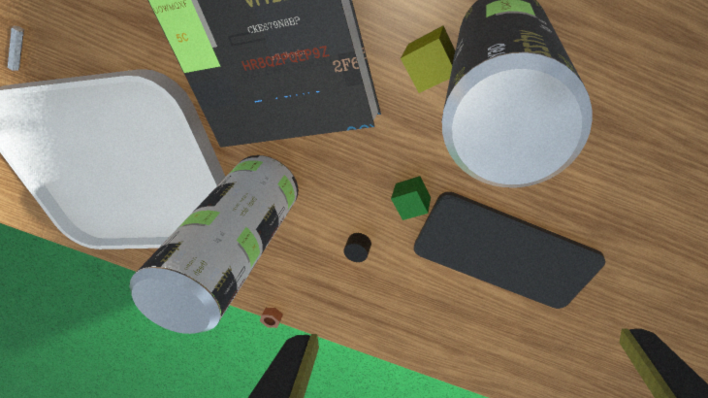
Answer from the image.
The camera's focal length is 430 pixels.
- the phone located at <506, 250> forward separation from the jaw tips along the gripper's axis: 23 cm
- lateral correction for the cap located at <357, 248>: Left
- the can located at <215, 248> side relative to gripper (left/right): Left
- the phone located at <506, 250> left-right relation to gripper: Right
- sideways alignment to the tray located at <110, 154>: Left by 27 cm
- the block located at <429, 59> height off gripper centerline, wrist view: Up by 5 cm
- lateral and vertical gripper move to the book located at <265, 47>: Left by 11 cm; up by 5 cm
